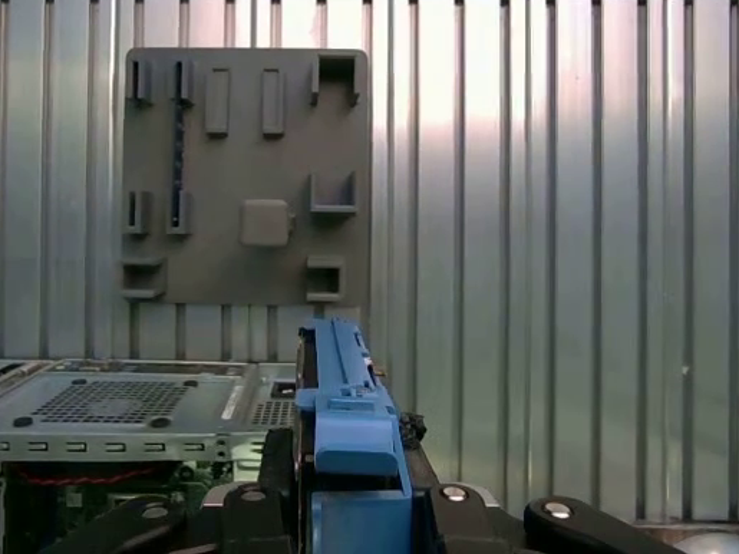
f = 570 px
[request] To push the grey slotted stand seen at (x=243, y=174) off the nearer of the photo's left and right edges, which side of it do I poke, right or left?
[reply] Right
[request] Viewed in portrait after an anticlockwise quarter-turn, does the grey slotted stand seen at (x=243, y=174) lie toward the top or bottom?
[reply] Bottom
